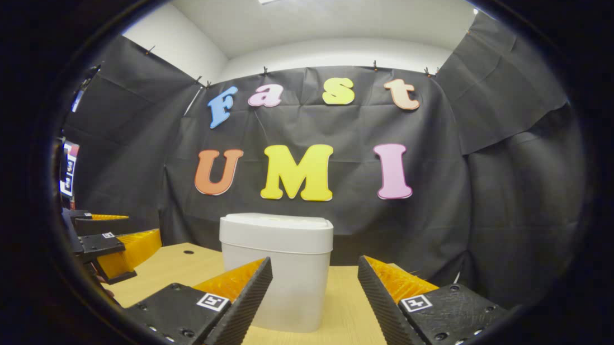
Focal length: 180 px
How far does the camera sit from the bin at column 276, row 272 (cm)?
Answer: It's about 24.8cm away.
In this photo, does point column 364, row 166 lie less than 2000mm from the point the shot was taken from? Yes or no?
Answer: yes
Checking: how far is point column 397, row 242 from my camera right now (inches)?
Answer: It's 27.1in away.
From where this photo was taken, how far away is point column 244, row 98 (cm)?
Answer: Close to 109.5cm.
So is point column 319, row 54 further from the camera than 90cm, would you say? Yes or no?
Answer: yes
